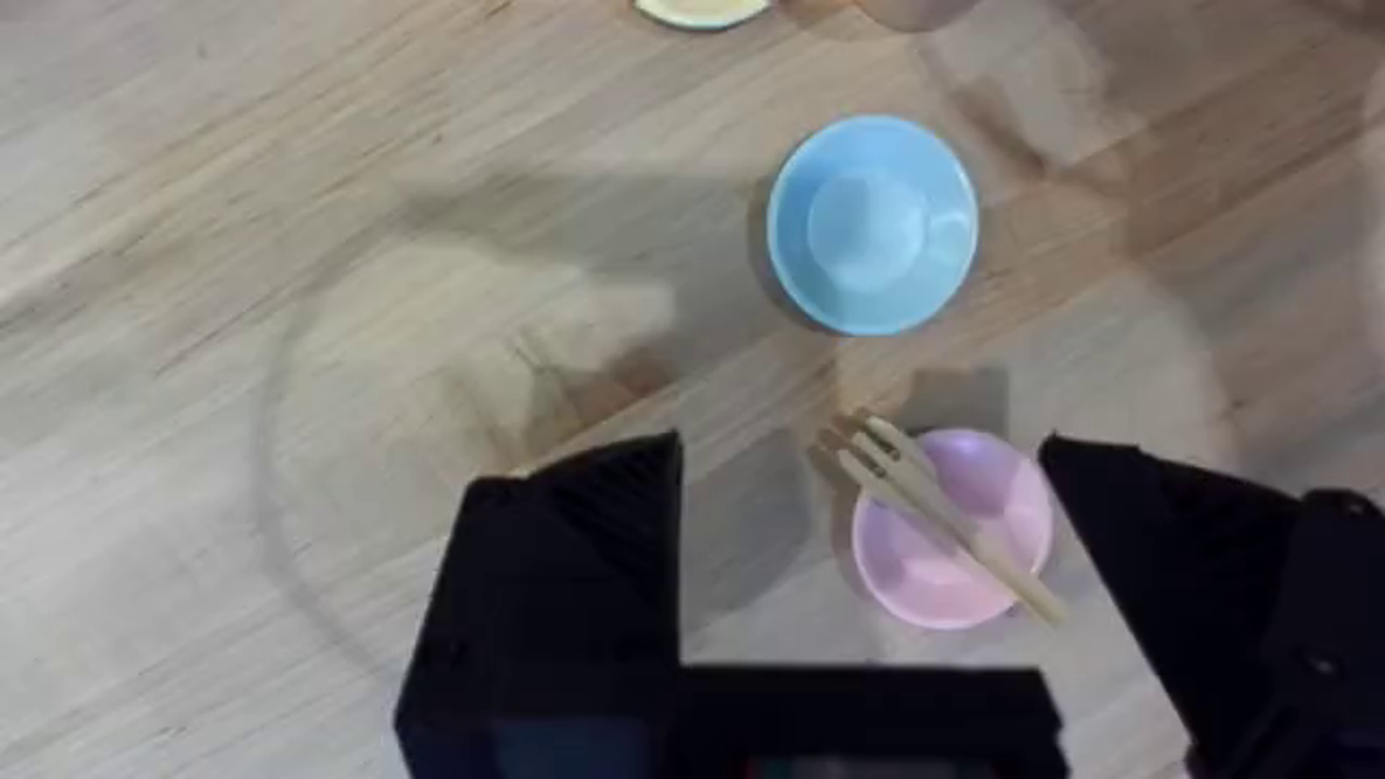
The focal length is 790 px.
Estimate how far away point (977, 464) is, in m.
0.306
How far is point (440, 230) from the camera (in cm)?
28.8
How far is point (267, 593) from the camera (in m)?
0.297
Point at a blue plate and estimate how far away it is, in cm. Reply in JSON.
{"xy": [871, 223], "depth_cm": 29.7}
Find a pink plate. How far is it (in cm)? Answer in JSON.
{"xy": [935, 581], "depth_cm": 31.4}
